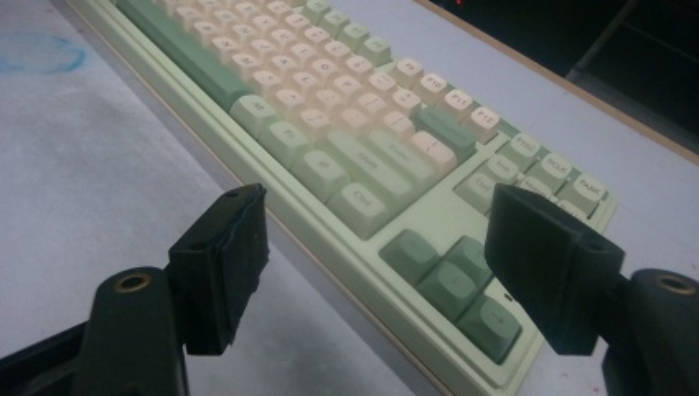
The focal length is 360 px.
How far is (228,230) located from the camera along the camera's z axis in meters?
0.074

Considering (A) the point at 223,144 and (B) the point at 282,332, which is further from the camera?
(A) the point at 223,144

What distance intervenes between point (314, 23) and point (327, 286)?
18.6 cm

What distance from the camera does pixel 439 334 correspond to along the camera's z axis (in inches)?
4.96

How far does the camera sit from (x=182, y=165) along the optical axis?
0.171m

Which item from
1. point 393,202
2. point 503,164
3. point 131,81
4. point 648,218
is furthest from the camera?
point 648,218

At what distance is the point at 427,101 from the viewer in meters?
0.213

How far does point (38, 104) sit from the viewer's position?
0.566 feet

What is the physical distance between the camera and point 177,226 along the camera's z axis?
0.148m

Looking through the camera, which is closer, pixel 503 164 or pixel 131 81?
pixel 503 164

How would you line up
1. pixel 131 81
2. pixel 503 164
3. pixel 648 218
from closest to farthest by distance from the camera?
pixel 503 164 → pixel 131 81 → pixel 648 218

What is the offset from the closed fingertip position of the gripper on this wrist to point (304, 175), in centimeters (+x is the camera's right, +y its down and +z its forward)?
(-2.7, -1.3, 4.4)

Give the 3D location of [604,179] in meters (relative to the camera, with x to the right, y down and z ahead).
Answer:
(0.199, -0.015, 0.270)

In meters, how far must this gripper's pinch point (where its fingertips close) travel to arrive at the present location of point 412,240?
0.037

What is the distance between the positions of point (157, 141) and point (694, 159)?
50.9 cm

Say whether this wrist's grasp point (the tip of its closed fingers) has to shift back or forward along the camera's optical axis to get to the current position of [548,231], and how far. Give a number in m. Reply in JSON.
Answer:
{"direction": "back", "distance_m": 0.033}

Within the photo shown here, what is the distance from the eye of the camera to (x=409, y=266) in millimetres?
135

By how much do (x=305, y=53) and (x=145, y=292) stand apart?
0.596ft

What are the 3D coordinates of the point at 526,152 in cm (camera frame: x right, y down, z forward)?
(9.7, -2.5, 19.0)

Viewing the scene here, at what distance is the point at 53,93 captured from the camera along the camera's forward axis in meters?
0.180

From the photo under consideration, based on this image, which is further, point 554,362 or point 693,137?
point 693,137

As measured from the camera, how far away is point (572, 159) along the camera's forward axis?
278 mm

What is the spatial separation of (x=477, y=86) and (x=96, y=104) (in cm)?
28.8

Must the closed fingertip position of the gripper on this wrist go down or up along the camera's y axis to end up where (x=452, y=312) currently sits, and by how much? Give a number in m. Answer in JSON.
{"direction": "down", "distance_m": 0.038}

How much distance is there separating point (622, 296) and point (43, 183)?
7.66 inches

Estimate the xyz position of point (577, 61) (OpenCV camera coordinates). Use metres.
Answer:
(0.925, -0.543, 1.401)

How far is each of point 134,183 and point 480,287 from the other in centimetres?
15.3
